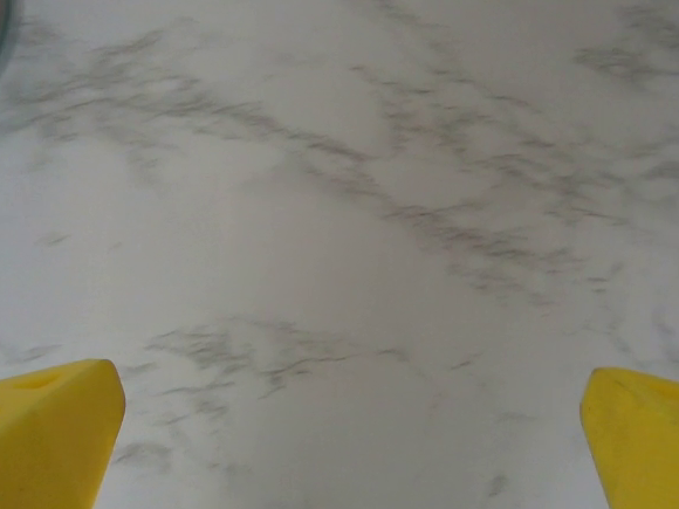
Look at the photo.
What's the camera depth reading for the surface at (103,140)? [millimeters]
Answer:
Around 227 mm.
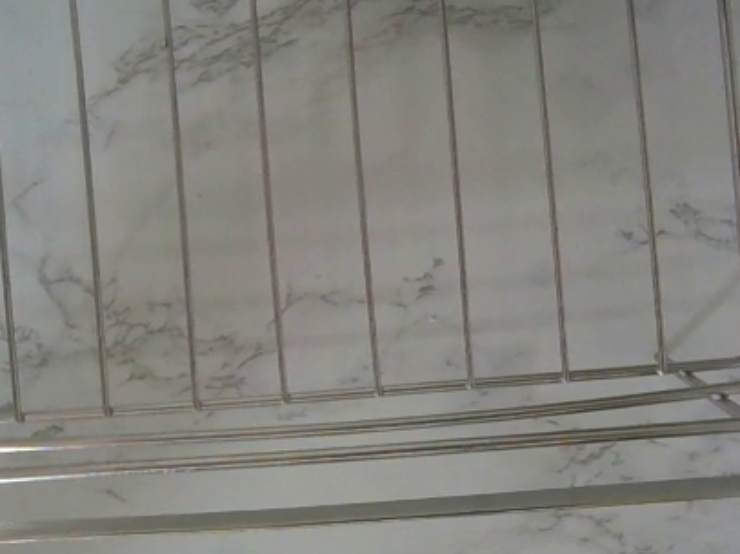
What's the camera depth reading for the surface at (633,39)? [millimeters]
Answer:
Around 250 mm.
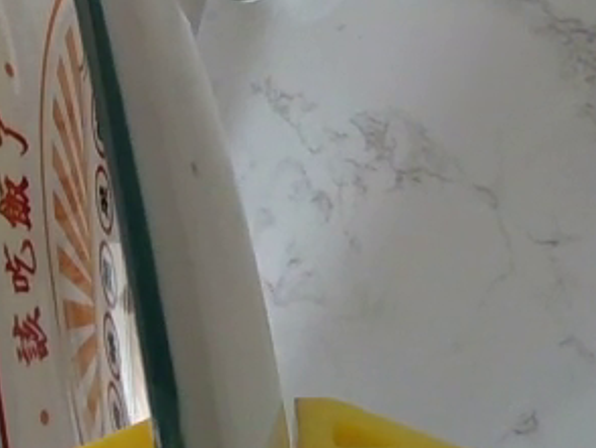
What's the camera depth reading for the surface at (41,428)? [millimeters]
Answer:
Around 197 mm.
